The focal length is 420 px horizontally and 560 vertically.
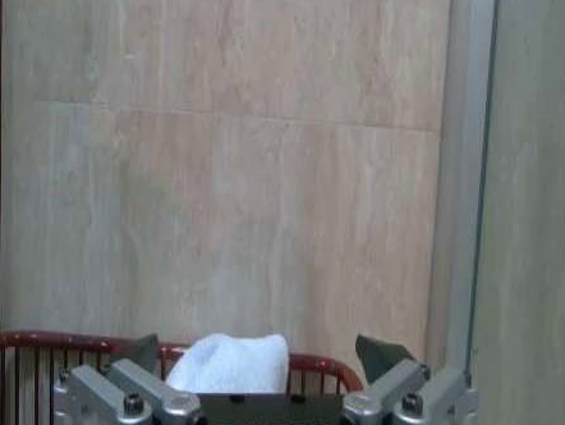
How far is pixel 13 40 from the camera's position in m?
0.43

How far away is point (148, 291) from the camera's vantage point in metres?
0.47

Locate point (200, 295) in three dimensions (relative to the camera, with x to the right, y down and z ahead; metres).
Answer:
(-0.098, 0.073, 0.479)

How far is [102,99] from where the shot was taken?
1.479ft

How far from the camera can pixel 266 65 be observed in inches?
18.51

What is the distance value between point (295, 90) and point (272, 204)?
10.1 cm

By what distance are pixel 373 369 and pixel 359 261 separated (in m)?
0.31

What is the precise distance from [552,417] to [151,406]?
0.55m

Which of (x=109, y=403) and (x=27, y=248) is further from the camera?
(x=27, y=248)

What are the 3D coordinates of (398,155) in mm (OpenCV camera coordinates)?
(131, -49, 494)

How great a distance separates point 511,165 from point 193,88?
36.8 cm

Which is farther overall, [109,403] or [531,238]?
[531,238]

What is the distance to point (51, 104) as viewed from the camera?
44.4 cm

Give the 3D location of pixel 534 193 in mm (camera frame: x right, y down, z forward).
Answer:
(286, -16, 504)

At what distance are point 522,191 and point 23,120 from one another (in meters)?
0.57

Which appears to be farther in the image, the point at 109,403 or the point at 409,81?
the point at 409,81

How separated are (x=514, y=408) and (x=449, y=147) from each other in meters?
0.25

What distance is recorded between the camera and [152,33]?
1.484 ft

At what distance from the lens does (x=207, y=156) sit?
47.0 centimetres

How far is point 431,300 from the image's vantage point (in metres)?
0.50

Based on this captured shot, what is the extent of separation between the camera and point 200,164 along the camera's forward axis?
46.9 centimetres
